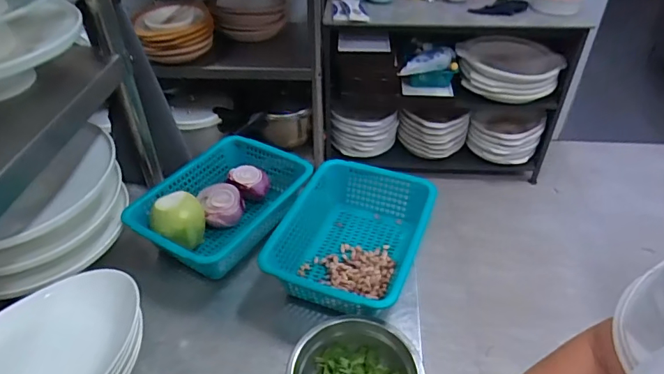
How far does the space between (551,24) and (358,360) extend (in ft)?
6.052

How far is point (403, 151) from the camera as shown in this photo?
2.334m

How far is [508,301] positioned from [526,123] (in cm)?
86.0

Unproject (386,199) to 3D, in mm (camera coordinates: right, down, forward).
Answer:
(103, 24, 884)

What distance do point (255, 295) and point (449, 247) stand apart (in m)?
1.253

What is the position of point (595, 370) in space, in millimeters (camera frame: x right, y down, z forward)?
(199, 138, 354)

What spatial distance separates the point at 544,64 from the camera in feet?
7.076

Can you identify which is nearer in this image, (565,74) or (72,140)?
(72,140)

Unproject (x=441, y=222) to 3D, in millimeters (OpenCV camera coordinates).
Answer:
(455, 146, 1944)

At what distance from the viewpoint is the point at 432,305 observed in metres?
1.686

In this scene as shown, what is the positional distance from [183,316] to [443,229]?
1.358m

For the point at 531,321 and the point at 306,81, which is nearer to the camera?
the point at 531,321

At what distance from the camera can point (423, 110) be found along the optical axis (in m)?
2.151

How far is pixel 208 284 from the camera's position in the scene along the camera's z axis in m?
0.790

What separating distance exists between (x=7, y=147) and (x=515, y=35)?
1921mm

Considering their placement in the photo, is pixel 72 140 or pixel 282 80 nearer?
pixel 72 140

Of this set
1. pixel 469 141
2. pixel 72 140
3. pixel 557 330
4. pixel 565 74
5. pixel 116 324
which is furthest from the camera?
pixel 469 141

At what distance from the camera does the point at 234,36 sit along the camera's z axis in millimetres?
2179

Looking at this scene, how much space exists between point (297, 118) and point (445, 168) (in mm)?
789

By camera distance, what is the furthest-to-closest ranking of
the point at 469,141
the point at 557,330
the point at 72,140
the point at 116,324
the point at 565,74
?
the point at 469,141
the point at 565,74
the point at 557,330
the point at 72,140
the point at 116,324

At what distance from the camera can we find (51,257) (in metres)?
0.723

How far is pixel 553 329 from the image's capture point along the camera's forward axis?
5.481ft

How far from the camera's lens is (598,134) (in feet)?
8.439
